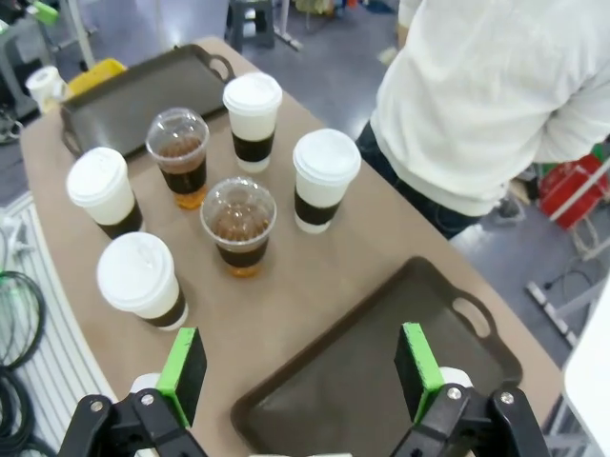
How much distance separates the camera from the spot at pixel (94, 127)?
24.9 inches
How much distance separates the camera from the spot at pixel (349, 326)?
19.4 inches
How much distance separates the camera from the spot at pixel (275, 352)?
18.6 inches
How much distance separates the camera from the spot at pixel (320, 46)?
93.9 inches
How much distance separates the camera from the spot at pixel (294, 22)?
99.9 inches
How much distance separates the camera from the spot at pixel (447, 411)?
3.2 inches
